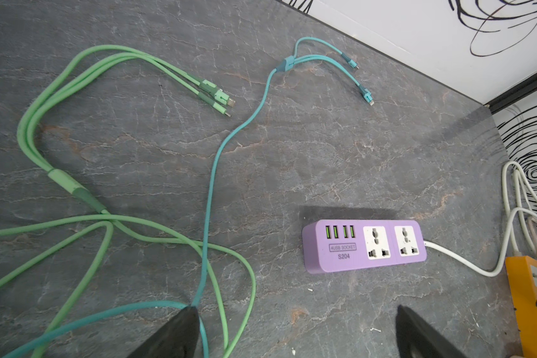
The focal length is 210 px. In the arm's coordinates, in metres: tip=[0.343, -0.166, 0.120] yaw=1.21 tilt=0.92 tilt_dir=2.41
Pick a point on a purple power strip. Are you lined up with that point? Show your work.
Purple power strip: at (342, 244)
Going straight down, the gripper lands at: (239, 299)
Error right in the image ≈ 0.095 m
Error up in the image ≈ 0.048 m
Image right, in the arm's axes = (cos(yaw), sin(yaw)) = (cos(1.21), sin(1.21)) = (0.353, 0.936)
Image up, in the arm's axes = (-sin(yaw), cos(yaw)) = (-0.936, 0.353)
Move = error right × image right + error up × image up = 0.095 × (0.353, 0.936) + 0.048 × (-0.936, 0.353) = (-0.011, 0.106) m
New position = tip + move = (0.343, -0.166) + (-0.011, 0.106) = (0.332, -0.060) m
Distance to move = √((-0.011)² + 0.106²) = 0.107 m
Lined up (within 0.02 m)? 0.107 ≥ 0.02, so no
